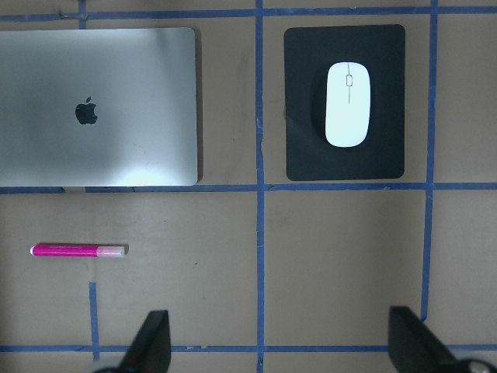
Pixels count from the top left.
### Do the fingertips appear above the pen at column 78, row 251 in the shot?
no

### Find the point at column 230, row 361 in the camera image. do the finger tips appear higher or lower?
higher

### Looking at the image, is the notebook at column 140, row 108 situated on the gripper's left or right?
left

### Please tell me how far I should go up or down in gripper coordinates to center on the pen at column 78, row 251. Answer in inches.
down: 2.9 inches

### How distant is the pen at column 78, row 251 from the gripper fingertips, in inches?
17.3 inches

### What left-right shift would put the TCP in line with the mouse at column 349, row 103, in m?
right: 0.118 metres

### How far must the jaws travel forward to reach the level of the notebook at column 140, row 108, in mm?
355 millimetres

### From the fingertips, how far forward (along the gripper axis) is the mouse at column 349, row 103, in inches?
13.2 inches

